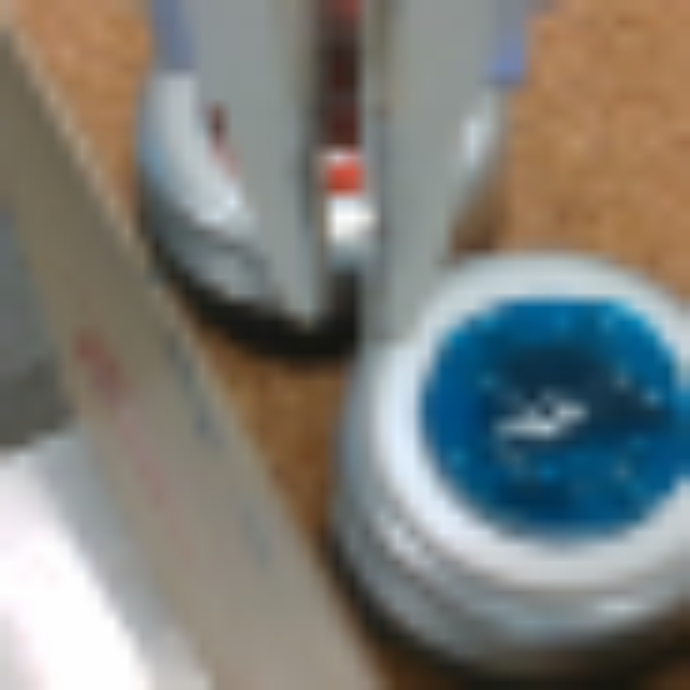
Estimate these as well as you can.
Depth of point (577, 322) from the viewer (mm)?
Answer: approx. 251 mm
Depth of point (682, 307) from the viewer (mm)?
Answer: approx. 263 mm
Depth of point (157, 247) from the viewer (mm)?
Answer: approx. 296 mm
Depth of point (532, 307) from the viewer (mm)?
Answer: approx. 253 mm
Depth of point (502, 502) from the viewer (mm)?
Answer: approx. 239 mm
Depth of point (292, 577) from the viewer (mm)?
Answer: approx. 307 mm
